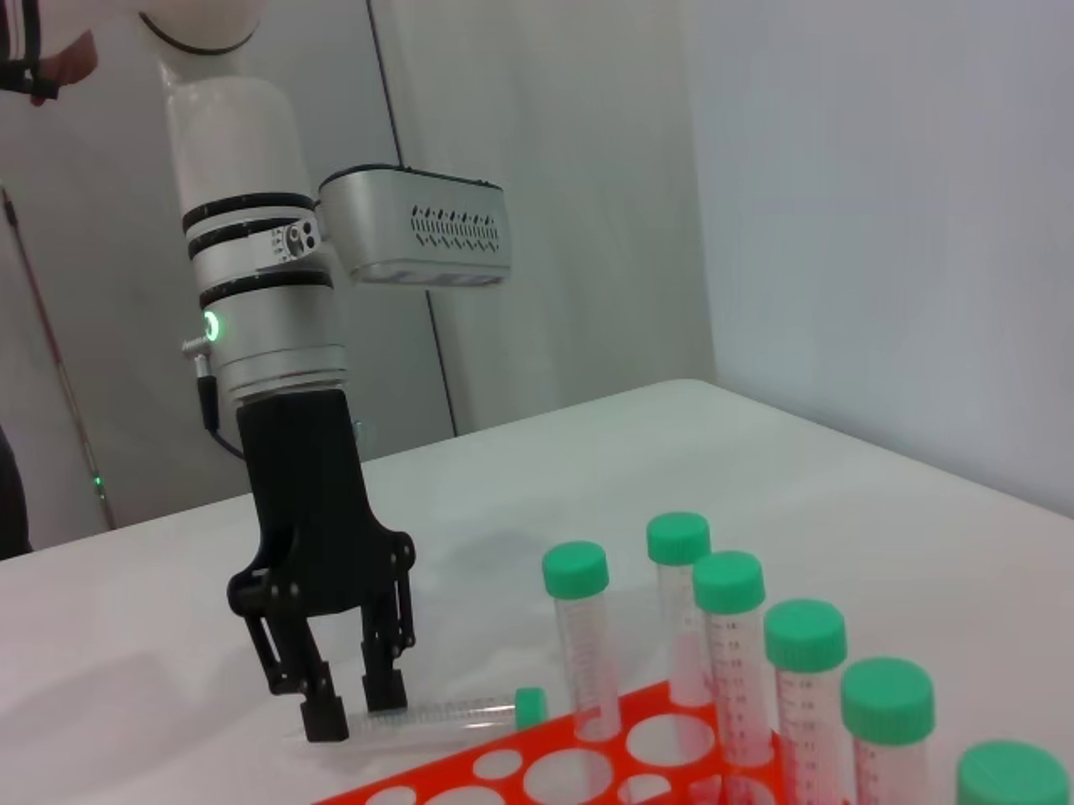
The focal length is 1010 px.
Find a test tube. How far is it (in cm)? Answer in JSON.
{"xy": [890, 703], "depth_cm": 22.5}
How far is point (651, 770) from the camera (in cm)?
32.9
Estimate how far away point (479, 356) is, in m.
1.733
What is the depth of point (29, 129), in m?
1.688
